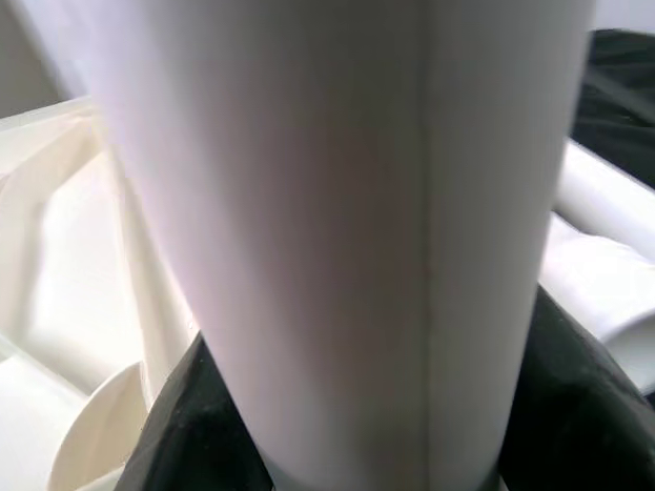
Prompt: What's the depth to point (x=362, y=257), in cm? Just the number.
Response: 5.1

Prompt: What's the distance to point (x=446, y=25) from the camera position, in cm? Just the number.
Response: 4.1

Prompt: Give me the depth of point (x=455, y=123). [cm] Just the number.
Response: 4.5

